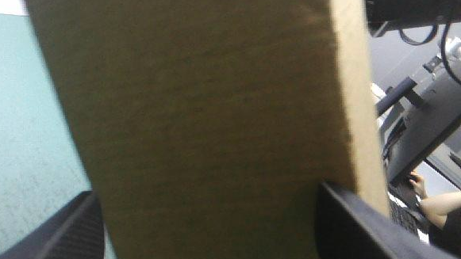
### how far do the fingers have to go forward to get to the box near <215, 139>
around 9 millimeters

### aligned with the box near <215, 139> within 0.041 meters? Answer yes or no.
yes

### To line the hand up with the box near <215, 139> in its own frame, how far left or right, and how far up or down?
right 2 millimeters, then up 21 millimeters

